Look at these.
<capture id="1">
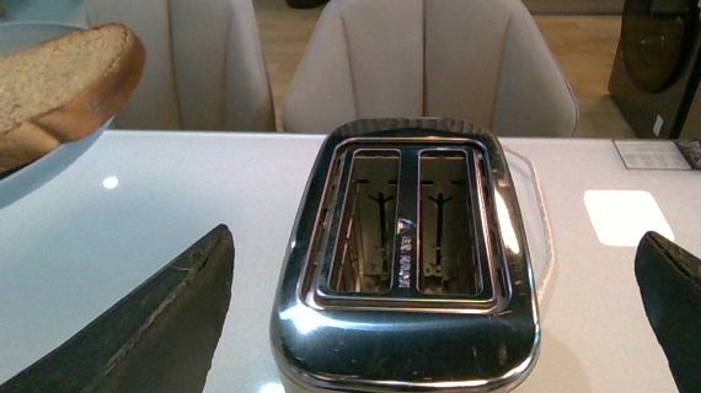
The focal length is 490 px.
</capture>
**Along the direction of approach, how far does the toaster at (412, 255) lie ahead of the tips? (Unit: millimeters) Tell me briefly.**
Still 150 mm.

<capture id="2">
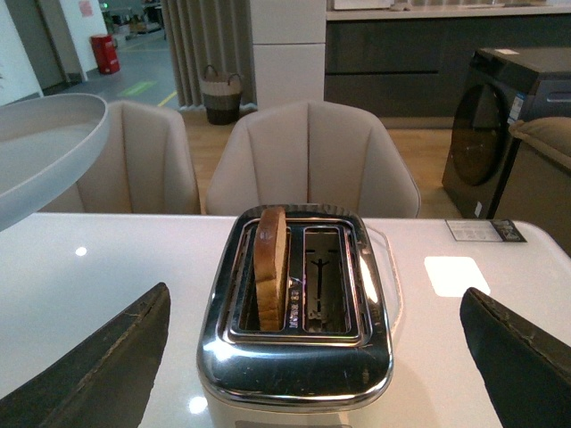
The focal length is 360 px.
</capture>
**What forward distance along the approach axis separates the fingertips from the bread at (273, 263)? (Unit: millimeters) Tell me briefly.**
Still 160 mm.

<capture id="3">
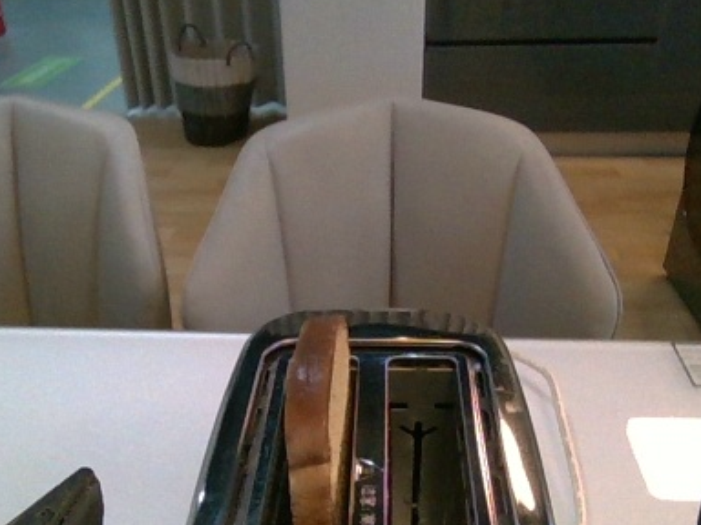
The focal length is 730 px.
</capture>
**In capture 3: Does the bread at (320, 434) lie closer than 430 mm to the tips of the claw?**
Yes

